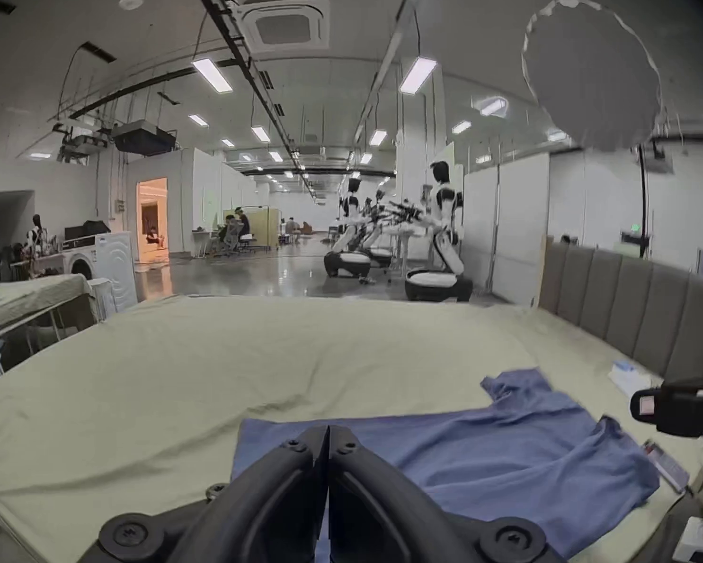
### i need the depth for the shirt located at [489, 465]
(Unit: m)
0.288 m.

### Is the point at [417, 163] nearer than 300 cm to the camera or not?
No.

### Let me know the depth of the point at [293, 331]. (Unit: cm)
77.2 cm.

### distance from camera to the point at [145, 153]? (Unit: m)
5.455 m.

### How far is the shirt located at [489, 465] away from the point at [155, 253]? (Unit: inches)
351.1 in.

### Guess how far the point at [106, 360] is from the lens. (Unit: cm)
48.2 cm.

